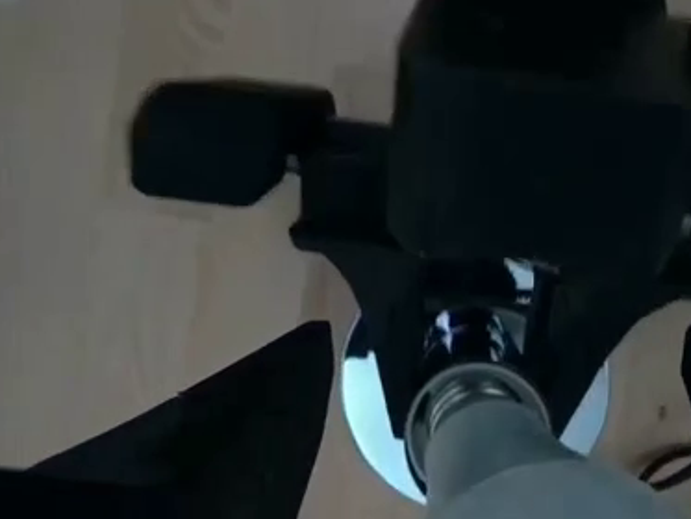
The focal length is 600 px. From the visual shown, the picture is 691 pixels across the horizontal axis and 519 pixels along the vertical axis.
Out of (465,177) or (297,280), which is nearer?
(465,177)

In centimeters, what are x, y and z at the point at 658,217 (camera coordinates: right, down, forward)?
(4.6, -0.6, 8.3)

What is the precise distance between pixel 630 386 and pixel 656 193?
0.550 ft

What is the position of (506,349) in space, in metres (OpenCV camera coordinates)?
(0.049, 0.027, 0.178)

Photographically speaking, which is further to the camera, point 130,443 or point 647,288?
point 647,288

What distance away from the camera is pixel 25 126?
0.264m

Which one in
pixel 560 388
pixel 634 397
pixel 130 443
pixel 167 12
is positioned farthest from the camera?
pixel 167 12

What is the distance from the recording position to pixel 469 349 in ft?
0.583

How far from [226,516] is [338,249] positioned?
94 mm

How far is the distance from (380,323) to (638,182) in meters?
0.103

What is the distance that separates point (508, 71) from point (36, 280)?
0.238 metres

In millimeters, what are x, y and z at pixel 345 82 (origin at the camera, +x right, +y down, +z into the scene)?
(1, -70, 241)

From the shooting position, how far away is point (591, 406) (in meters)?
0.222

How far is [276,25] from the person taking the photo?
24.5 cm

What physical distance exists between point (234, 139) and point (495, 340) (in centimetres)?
9.5

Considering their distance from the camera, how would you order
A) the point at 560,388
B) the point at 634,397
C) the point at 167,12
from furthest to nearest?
1. the point at 167,12
2. the point at 634,397
3. the point at 560,388

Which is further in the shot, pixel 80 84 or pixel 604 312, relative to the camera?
pixel 80 84

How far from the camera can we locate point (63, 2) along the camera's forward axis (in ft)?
0.854

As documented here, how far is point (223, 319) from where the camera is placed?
0.252 meters

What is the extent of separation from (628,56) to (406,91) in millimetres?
33

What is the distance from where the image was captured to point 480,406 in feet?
0.470

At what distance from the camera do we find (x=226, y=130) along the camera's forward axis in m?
0.153

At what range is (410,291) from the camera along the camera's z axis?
0.168m
